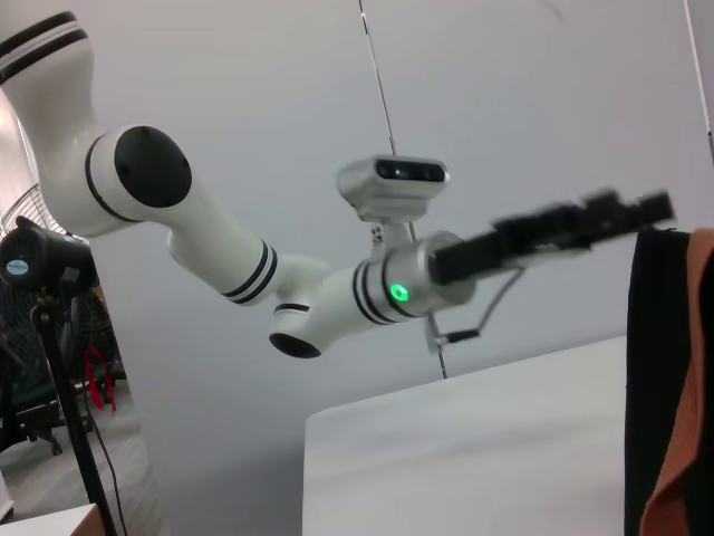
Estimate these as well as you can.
est. distance the surface at (21, 471) to the surface at (261, 80): 274.1 cm
distance the surface at (558, 125) to the surface at (90, 127): 59.2 cm
sensor-to-surface at (186, 105) distance: 84.8 cm
sensor-to-surface at (377, 421) distance: 79.3 cm
dist the surface at (620, 156) to the surface at (377, 421): 46.2 cm
the surface at (21, 471) camera range: 295.5 cm
nearest to cam (the surface at (558, 125)|the surface at (90, 127)): the surface at (90, 127)
